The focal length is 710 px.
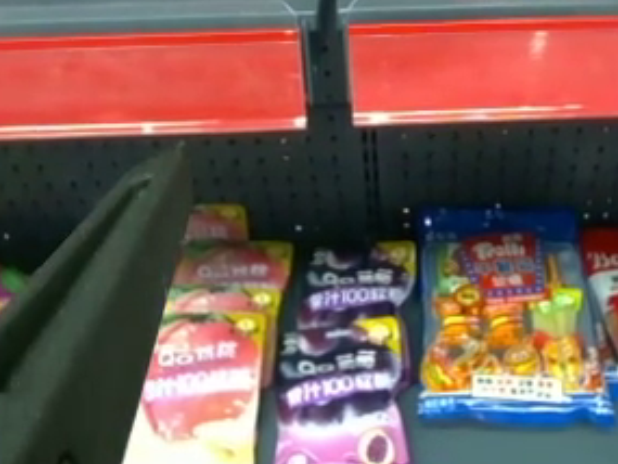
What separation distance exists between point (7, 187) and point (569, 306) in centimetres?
55.9

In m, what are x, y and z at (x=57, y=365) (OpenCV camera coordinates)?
(-0.027, 0.015, 0.084)

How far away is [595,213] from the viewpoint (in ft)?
2.40

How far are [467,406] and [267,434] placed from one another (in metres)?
0.17

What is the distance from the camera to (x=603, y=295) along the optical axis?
2.074 ft

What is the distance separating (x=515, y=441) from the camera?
56.9 centimetres

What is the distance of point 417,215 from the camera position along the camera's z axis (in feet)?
2.43

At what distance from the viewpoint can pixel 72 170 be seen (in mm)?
733

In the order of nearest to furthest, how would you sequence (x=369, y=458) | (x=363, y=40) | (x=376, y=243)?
(x=363, y=40)
(x=369, y=458)
(x=376, y=243)

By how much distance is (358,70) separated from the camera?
277 mm

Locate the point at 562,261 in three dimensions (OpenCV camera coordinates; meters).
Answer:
(0.246, 0.029, 0.661)

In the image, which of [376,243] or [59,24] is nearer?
[59,24]

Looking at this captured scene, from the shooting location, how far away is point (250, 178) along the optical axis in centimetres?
72.4

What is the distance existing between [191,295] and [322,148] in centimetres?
18.6

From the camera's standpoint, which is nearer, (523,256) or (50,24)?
(50,24)

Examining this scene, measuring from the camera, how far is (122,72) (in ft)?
0.95

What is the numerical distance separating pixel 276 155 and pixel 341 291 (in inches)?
5.80

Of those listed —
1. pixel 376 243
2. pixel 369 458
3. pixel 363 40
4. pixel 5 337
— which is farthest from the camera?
pixel 376 243

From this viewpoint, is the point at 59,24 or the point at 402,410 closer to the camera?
the point at 59,24

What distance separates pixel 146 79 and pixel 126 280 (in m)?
0.21

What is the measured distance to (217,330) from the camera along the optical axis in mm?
646

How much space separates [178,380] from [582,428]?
341 millimetres

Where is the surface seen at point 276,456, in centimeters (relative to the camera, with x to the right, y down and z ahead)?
(-2.4, 18.1, 58.7)
